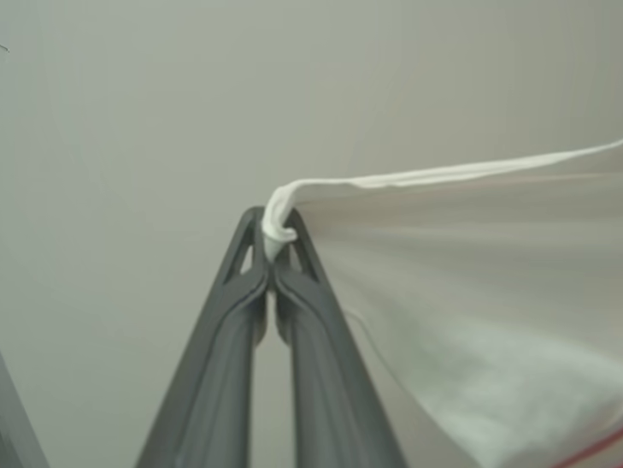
I need to know: is pixel x=422, y=44 nearer the camera than pixel x=202, y=15 is? Return a boolean.
false
Any idea how far pixel x=579, y=97 is from pixel x=422, y=44?
17.1 cm
Any idea how far pixel x=67, y=359 is from pixel x=123, y=168?
19.5 cm
